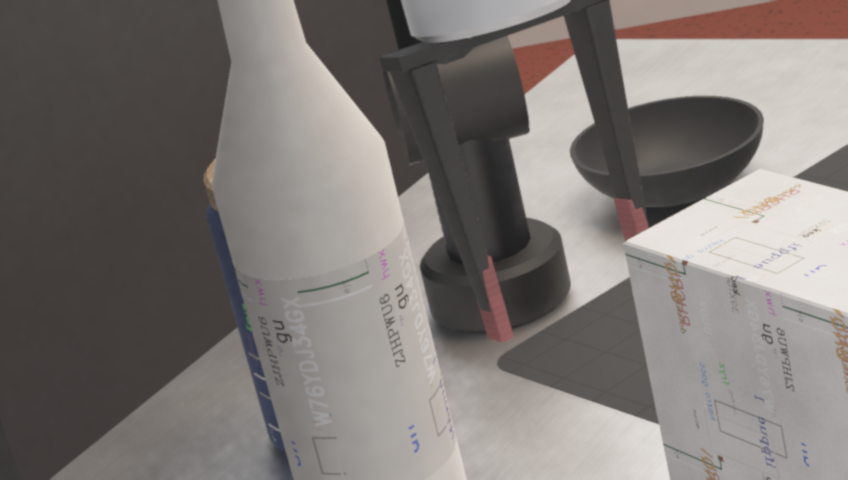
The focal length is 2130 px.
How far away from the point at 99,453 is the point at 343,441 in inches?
9.37

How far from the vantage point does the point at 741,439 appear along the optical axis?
0.685 m

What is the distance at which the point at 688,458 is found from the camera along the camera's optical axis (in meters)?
0.714

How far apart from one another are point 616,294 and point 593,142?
0.525 feet

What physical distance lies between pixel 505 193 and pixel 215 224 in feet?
0.600

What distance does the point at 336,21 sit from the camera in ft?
5.183

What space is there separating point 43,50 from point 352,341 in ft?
1.652

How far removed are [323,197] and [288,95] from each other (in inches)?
1.74

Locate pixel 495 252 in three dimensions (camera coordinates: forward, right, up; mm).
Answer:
(1138, 38, -7)

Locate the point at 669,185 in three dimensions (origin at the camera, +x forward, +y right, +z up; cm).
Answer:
(120.5, 13.9, 3.1)

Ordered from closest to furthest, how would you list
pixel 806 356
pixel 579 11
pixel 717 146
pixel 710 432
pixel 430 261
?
1. pixel 806 356
2. pixel 710 432
3. pixel 579 11
4. pixel 430 261
5. pixel 717 146

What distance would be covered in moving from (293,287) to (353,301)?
26 mm

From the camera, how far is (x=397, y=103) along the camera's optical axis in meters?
1.094

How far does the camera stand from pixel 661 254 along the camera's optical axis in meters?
0.679

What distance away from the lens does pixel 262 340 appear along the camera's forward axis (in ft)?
3.018

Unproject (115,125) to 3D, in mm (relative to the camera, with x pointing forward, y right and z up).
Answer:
(1390, -201, 75)

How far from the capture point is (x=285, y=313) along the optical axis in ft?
2.955

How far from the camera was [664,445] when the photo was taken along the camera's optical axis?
28.47 inches

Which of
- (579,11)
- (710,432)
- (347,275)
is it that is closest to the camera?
(710,432)

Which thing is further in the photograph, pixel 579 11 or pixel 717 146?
pixel 717 146

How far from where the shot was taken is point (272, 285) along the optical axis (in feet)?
2.942

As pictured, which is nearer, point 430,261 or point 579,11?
point 579,11
